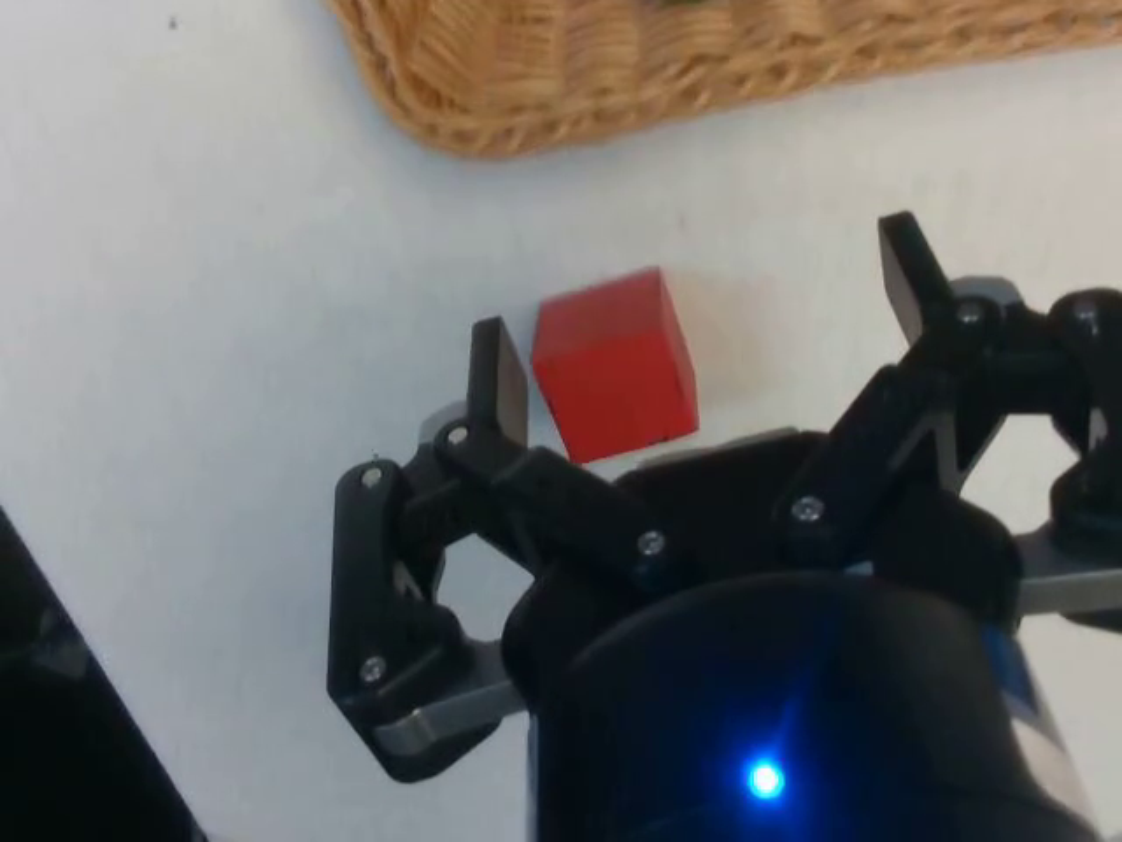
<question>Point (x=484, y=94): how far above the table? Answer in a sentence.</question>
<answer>Measured up from the table, point (x=484, y=94) is at 1.9 inches.</answer>
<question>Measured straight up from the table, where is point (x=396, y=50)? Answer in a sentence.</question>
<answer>Relative to the table, the height of point (x=396, y=50) is 2.4 inches.</answer>
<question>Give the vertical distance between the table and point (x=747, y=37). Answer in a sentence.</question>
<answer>Measured up from the table, point (x=747, y=37) is at 2.0 inches.</answer>
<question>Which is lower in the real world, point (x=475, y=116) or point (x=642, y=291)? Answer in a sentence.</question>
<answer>The one that's lower is point (x=642, y=291).</answer>
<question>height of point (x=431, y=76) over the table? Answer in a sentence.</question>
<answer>Relative to the table, the height of point (x=431, y=76) is 2.1 inches.</answer>
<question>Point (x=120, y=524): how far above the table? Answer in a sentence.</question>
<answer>Measured up from the table, point (x=120, y=524) is at 0.0 inches.</answer>
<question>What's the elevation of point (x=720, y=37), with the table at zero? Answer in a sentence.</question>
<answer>Relative to the table, the height of point (x=720, y=37) is 1.8 inches.</answer>
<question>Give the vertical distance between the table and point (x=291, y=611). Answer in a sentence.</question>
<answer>Relative to the table, the height of point (x=291, y=611) is 0.0 inches.</answer>
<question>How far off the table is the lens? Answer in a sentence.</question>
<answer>The camera is 14.9 inches above the table.</answer>
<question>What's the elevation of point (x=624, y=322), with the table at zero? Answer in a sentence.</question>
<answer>Measured up from the table, point (x=624, y=322) is at 1.5 inches.</answer>
